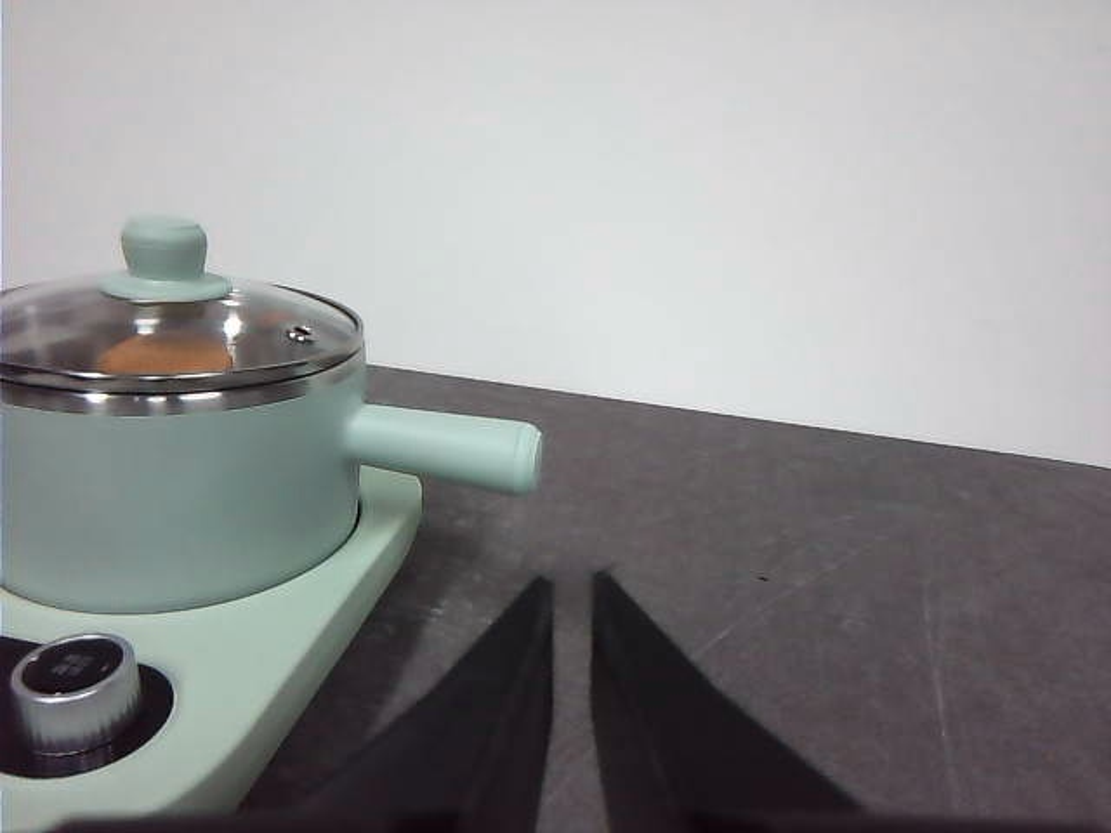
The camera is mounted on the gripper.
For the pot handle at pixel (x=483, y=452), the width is 27 mm.
